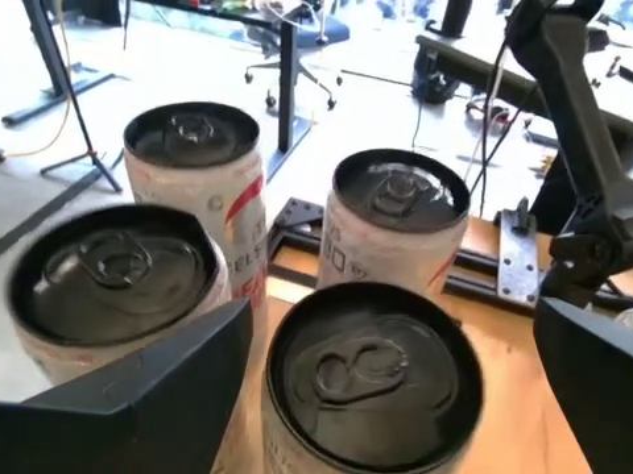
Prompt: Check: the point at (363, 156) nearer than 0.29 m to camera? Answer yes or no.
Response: yes

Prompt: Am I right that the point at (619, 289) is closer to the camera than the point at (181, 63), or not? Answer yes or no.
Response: yes

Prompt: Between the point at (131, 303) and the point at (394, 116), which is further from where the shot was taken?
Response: The point at (394, 116) is further away.

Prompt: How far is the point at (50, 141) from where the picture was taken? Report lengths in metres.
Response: 2.16 m or so.

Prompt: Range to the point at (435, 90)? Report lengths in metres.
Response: The camera is 2.89 m from the point at (435, 90).

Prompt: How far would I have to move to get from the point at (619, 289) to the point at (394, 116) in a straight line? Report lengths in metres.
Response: Looks like 2.39 m.

